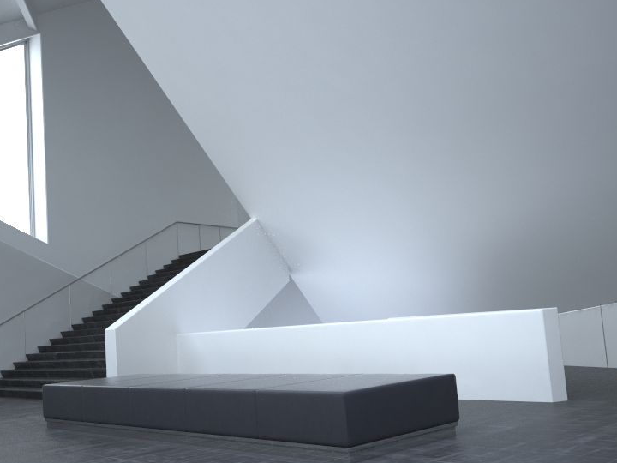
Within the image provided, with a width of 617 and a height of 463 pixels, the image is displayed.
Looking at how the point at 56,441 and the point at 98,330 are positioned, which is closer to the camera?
the point at 56,441

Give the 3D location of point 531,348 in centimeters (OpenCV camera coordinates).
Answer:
(267, 140, 906)

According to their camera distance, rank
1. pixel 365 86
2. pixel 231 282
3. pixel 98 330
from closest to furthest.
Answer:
pixel 365 86, pixel 231 282, pixel 98 330

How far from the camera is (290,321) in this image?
25.5 metres

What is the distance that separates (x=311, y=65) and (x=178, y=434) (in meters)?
6.45

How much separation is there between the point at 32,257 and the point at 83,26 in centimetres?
722

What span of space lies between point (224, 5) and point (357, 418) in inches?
314

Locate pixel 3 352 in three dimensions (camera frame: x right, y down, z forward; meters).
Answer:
(-7.52, 3.00, 18.83)

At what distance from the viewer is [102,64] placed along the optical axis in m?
22.9

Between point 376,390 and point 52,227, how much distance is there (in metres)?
16.1

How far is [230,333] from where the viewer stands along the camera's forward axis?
1351 cm

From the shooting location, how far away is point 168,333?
14.6m

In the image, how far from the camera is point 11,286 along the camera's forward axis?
19.3 m

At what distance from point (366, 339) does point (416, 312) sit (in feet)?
22.4

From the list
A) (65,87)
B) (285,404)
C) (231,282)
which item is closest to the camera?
(285,404)

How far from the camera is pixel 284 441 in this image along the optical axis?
21.7 feet

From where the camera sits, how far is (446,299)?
16154mm

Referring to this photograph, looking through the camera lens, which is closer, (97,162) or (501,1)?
(501,1)

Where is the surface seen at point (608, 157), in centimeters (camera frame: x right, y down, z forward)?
(391, -97, 987)

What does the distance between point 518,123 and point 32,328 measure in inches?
559

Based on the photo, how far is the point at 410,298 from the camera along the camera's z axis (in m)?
17.2

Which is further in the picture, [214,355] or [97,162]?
[97,162]

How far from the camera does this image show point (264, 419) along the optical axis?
6.81 m
